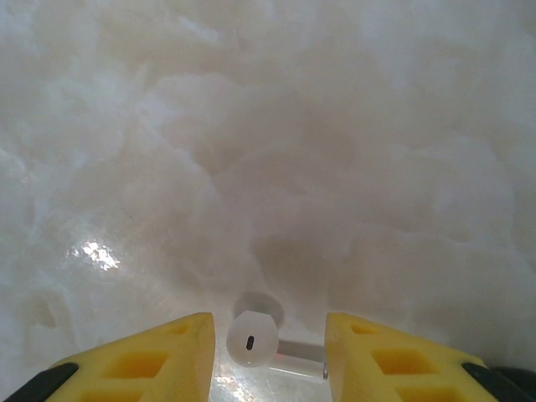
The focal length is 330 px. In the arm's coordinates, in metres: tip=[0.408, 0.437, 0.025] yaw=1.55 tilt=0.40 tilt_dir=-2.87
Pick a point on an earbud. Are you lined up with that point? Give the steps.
Earbud: pixel (254, 339)
Where the gripper would land: (271, 323)
Gap right in the picture ≈ -0.005 m
Gap up in the picture ≈ -0.004 m
Picture right, in the arm's axes = (cos(yaw), sin(yaw)) = (cos(1.55), sin(1.55)) = (0.021, 1.000)
Picture up, in the arm's axes = (-sin(yaw), cos(yaw)) = (-1.000, 0.021)
Move = gap right × picture right + gap up × picture up = -0.005 × (0.021, 1.000) + (-0.004) × (-1.000, 0.021) = (0.004, -0.005) m
New position = tip + move = (0.408, 0.437) + (0.004, -0.005) = (0.412, 0.432) m
Distance to move = √(0.004² + (-0.005)²) = 0.006 m
Lined up (within 0.02 m)? 0.006 < 0.02, so yes
